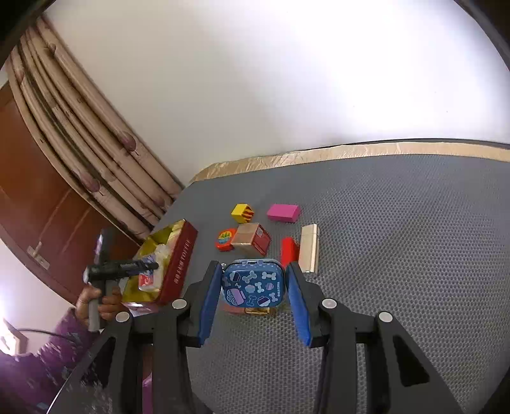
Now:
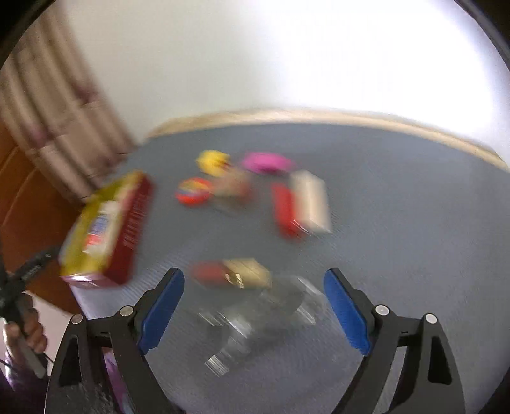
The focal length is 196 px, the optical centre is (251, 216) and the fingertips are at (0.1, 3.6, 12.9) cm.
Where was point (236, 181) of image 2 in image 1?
[256, 230]
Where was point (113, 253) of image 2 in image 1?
[164, 288]
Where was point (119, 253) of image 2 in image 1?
[169, 288]
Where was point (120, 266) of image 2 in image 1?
[170, 298]
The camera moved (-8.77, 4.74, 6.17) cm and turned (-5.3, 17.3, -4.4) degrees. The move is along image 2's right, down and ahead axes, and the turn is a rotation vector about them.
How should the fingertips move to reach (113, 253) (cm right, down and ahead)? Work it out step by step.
Match in image 1: (164, 288)
Lens distortion: too large to triangulate
Estimated depth ≈ 25.9 cm
Right of the camera ≈ -22.6 cm
Down from the camera ≈ 6.1 cm
Offset = (right, down, depth) - fingertips = (-22.6, 6.1, 25.9) - (0.1, 3.6, 12.9) = (-22.7, 2.5, 13.0) cm
Between the fingers? no
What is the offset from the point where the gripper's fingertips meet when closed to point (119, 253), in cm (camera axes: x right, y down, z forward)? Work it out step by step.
Match in image 1: (169, 288)
Lens distortion: too large to triangulate
Estimated depth ≈ 27.1 cm
Right of the camera ≈ -22.2 cm
Down from the camera ≈ 6.2 cm
Offset = (right, down, depth) - fingertips = (-22.2, 6.2, 27.1) - (0.1, 3.6, 12.9) = (-22.3, 2.6, 14.2) cm
Between the fingers? no
